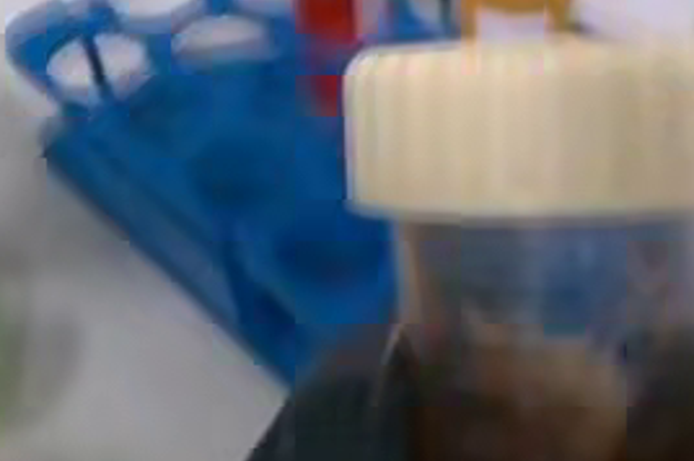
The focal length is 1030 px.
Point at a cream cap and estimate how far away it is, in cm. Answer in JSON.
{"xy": [560, 125], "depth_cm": 7.2}
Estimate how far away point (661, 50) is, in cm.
7.2
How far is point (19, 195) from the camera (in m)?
0.324
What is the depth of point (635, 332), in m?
0.075
